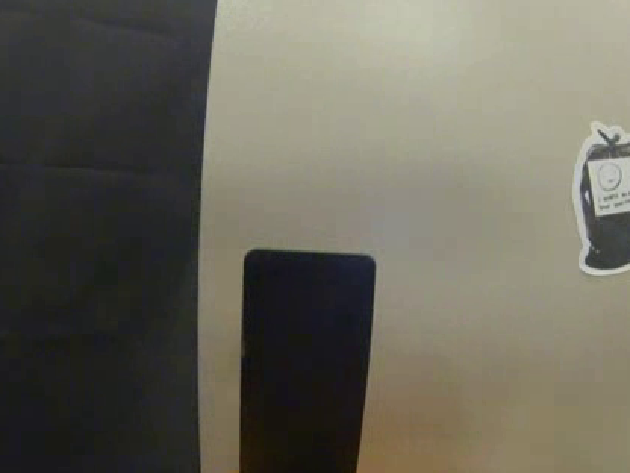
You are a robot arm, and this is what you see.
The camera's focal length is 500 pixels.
<question>Is the spot at (592, 310) more distant from the camera than 7 cm?</question>
<answer>yes</answer>
<question>Is the door at pixel (530, 202) more distant from the camera than 7 cm?</question>
<answer>yes</answer>
<question>Is the spot at (511, 193) more distant from the camera than 20 cm?</question>
<answer>no</answer>
<question>Is the spot at (586, 237) more distant from the camera than 6 cm?</question>
<answer>yes</answer>
<question>Is the spot at (511, 469) more distant from the camera than 30 cm?</question>
<answer>no</answer>
<question>Is the spot at (318, 378) more distant from the camera than 8 cm?</question>
<answer>yes</answer>
